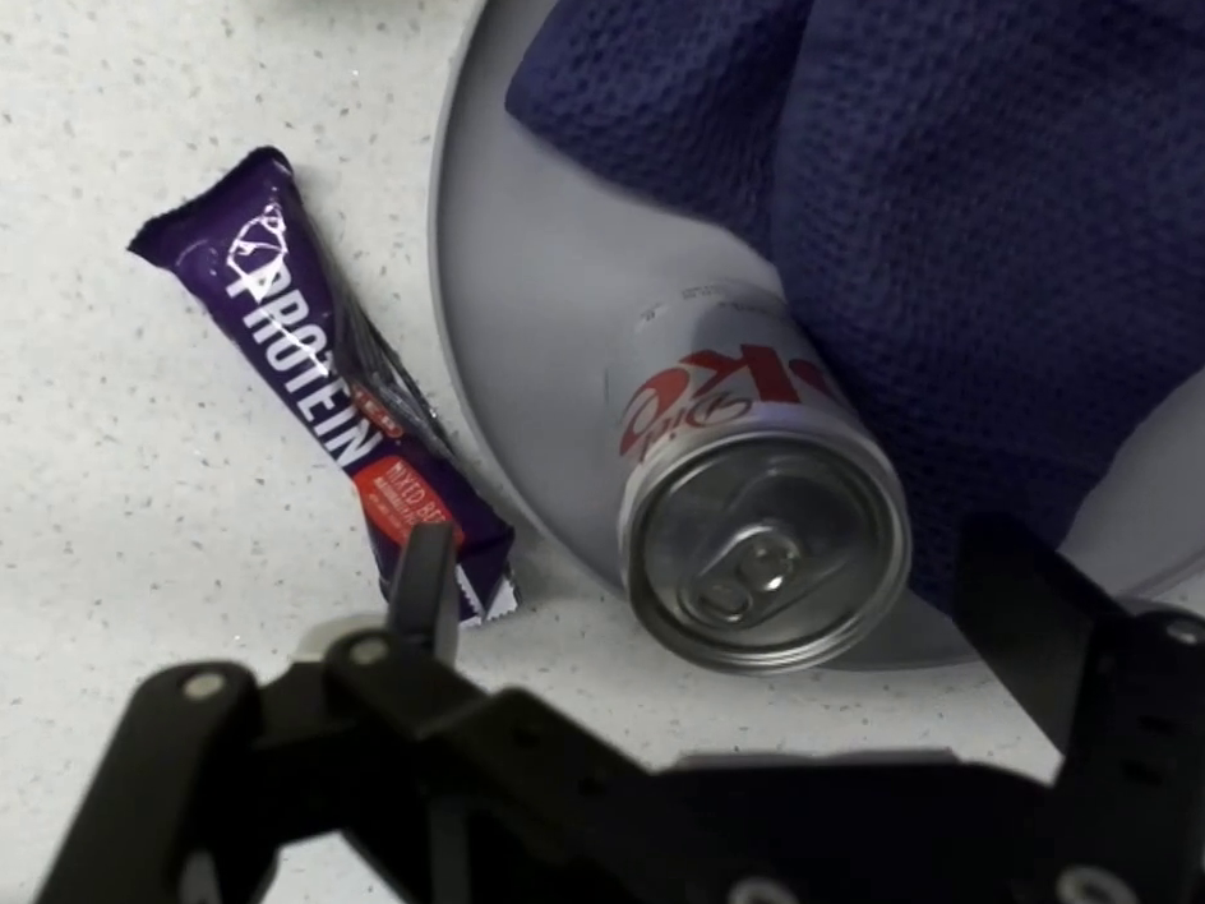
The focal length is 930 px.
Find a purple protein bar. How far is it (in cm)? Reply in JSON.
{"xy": [236, 244], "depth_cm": 24.1}
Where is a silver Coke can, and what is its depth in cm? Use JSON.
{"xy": [763, 515], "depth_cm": 17.6}
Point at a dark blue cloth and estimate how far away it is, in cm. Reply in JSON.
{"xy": [1025, 176], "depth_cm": 21.3}
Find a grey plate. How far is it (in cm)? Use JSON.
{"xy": [559, 250], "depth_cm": 25.5}
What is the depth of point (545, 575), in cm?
30.4
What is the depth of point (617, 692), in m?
0.323
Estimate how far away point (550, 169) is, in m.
0.246
